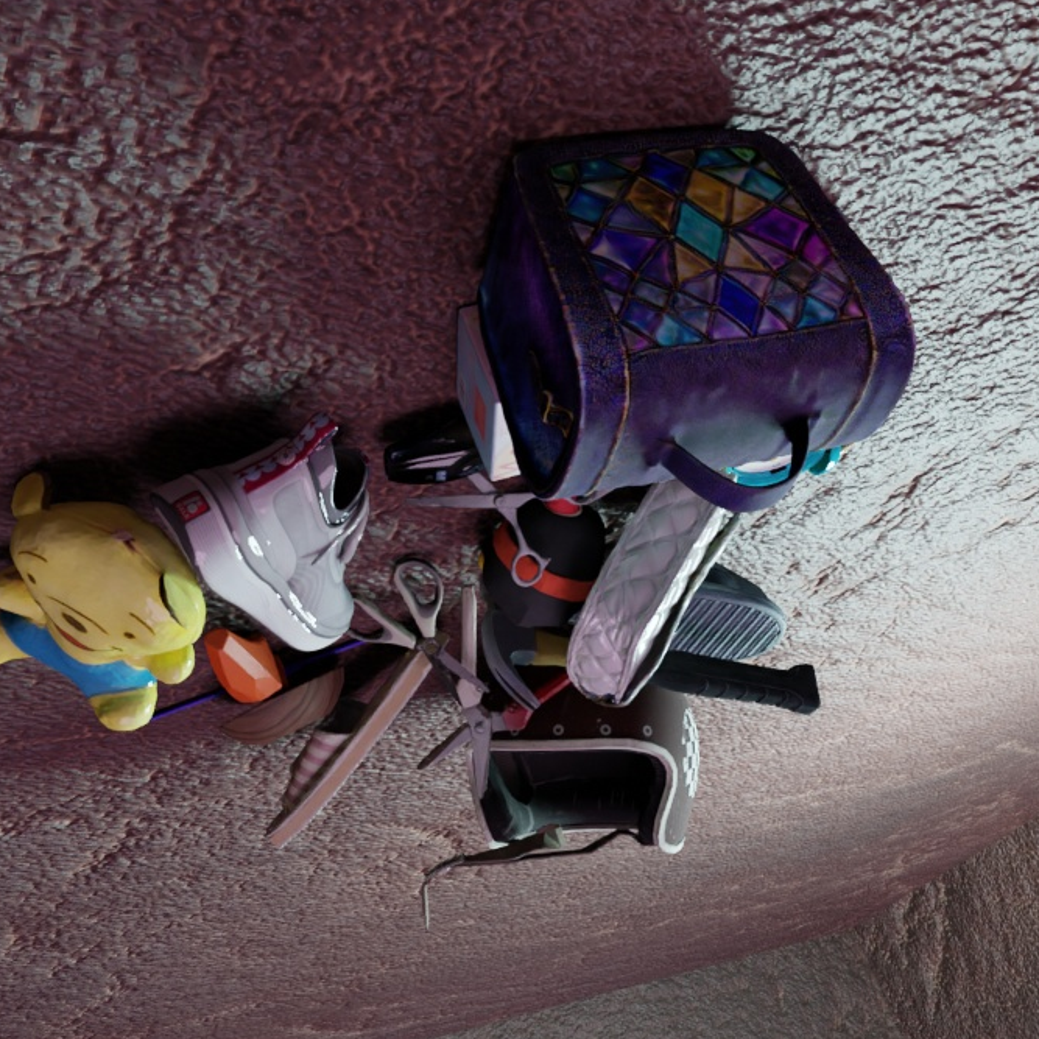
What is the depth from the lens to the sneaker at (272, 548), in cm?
98.5
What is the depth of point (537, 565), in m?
1.083
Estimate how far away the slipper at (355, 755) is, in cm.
129.6
